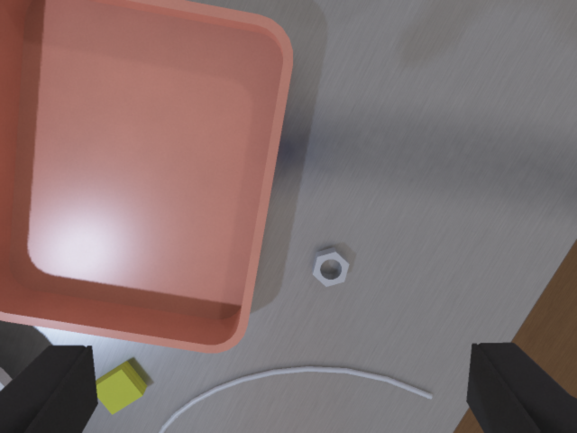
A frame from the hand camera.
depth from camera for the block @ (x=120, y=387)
12.8 in or so.
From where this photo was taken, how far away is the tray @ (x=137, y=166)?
Looks like 11.9 in.
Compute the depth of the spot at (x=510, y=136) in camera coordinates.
It's about 12.0 in away.
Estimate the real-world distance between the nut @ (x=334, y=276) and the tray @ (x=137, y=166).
The distance is about 5.2 in.
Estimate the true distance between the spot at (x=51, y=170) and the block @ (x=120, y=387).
Close to 5.4 in.
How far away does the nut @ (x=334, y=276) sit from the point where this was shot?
Looks like 12.4 in.
